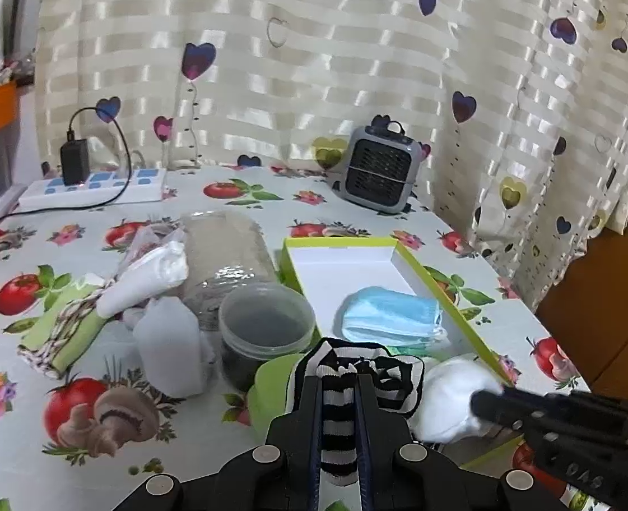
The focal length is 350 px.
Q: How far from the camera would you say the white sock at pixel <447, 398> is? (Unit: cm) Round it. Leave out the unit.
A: 19
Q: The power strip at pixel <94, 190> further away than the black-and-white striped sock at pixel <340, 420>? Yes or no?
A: yes
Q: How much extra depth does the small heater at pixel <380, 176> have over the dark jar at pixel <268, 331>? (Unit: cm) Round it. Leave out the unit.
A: 31
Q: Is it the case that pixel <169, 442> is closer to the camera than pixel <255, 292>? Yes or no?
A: yes
